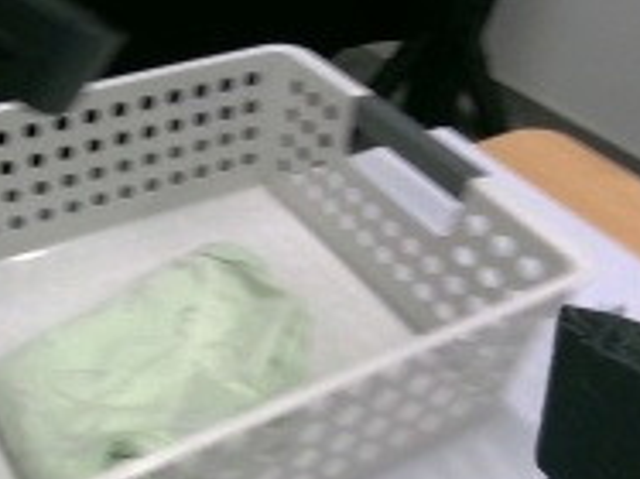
Depth estimate for the basket at 135,118, please. No need to be exact. -> The basket at 135,118 is at a depth of 36 cm.
Depth estimate for the point at 87,436, please. No need to be exact. -> The point at 87,436 is at a depth of 26 cm.
Depth estimate for the cloth at 152,364, please. No need to be exact. -> The cloth at 152,364 is at a depth of 30 cm.
